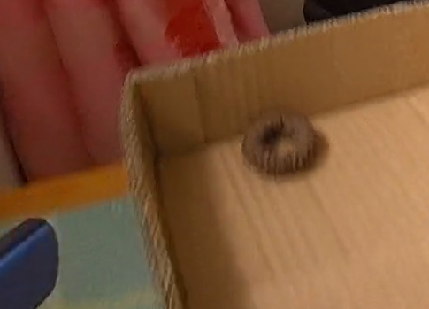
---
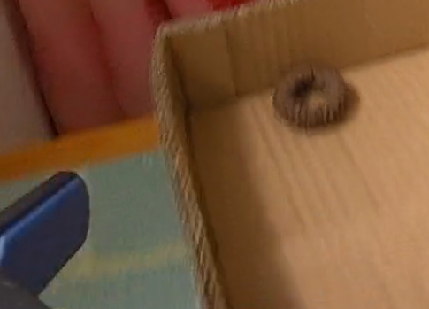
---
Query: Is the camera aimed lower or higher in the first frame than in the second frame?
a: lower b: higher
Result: b
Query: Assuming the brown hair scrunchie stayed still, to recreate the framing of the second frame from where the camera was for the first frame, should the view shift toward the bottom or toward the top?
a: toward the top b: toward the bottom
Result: b
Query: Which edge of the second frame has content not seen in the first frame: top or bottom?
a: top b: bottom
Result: b
